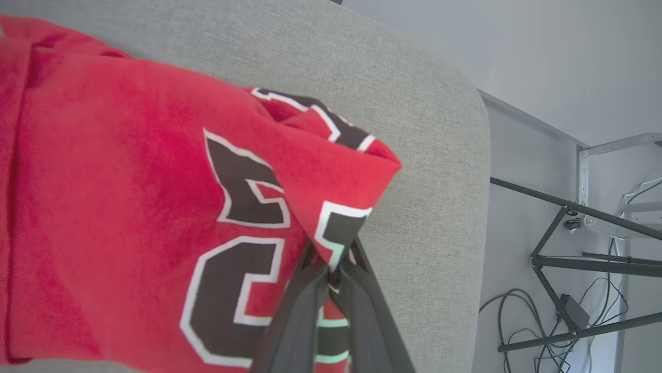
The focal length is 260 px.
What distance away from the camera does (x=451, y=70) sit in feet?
0.937

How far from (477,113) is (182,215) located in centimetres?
30.9

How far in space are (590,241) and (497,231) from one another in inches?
23.38

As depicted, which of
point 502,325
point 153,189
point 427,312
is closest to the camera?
point 153,189

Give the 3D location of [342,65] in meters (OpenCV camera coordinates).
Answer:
(0.011, -0.110, 0.232)

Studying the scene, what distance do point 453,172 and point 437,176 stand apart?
0.073ft

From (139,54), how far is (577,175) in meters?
1.506

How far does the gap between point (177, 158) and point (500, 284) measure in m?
1.104

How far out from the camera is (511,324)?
926 mm

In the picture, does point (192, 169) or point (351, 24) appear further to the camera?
point (351, 24)

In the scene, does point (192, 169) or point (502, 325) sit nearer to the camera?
point (192, 169)

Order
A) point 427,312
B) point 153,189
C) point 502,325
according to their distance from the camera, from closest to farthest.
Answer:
point 153,189 → point 427,312 → point 502,325

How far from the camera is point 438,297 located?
0.772ft

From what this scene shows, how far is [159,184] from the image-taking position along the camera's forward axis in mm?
151

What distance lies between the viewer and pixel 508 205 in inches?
36.59

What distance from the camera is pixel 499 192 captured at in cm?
92.1

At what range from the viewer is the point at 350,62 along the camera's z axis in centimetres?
23.6

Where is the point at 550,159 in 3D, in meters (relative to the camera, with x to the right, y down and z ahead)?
(0.874, -0.106, 0.986)

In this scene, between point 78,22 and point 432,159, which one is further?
point 432,159

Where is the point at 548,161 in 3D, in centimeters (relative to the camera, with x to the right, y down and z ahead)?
(86.4, -9.8, 98.5)

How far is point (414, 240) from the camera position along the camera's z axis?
0.758 ft

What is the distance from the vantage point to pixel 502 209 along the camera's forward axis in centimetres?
92.1

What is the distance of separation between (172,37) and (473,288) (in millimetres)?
344
